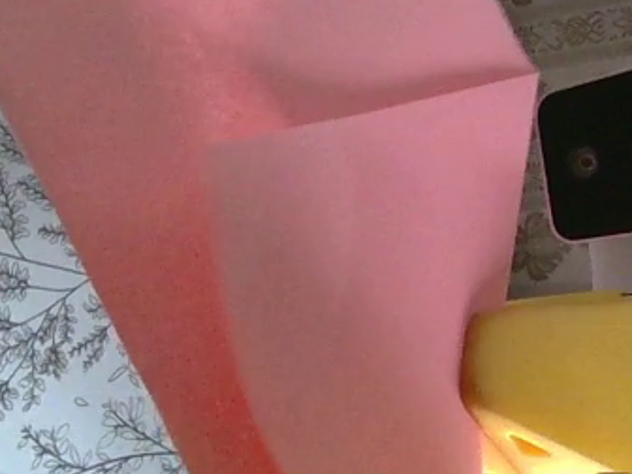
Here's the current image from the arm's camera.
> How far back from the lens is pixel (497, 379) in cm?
10.5
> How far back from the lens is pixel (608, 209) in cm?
18.2
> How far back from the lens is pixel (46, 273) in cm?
24.8
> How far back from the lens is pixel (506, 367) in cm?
10.5
